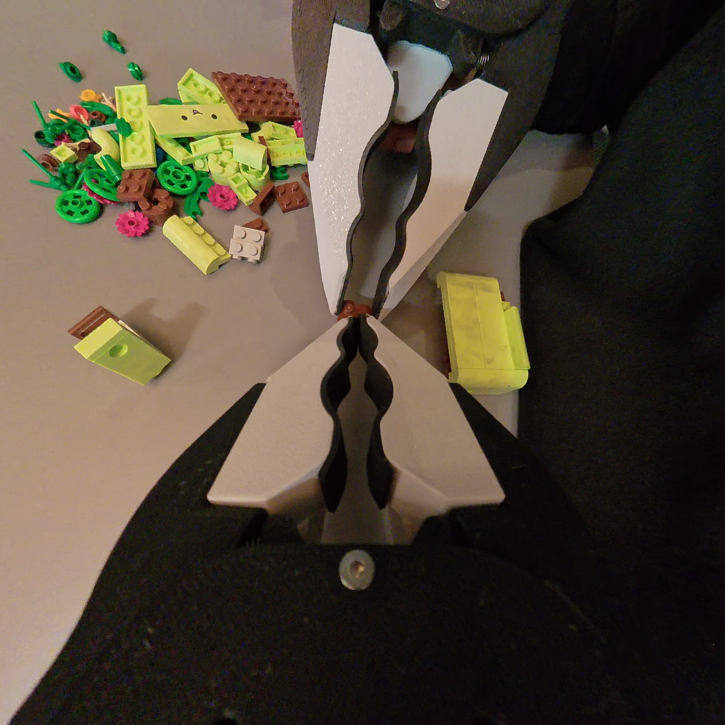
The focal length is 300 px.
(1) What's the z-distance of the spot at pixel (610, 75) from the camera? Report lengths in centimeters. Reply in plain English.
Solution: The spot at pixel (610, 75) has a depth from the camera of 20.4cm.
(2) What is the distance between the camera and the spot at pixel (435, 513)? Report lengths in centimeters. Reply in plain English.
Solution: The distance from the camera to the spot at pixel (435, 513) is 6.5cm.
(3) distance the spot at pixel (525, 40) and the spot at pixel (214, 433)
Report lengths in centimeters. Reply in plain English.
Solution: Measured in 3D, the distance from the spot at pixel (525, 40) to the spot at pixel (214, 433) is 16.4cm.
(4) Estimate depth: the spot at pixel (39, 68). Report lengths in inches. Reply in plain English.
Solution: Looking through the camera, the spot at pixel (39, 68) is about 6.7in away.
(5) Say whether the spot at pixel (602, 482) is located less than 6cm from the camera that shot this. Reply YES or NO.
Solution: NO
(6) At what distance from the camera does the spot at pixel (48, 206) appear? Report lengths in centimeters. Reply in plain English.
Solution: The range from the camera to the spot at pixel (48, 206) is 15.5cm.
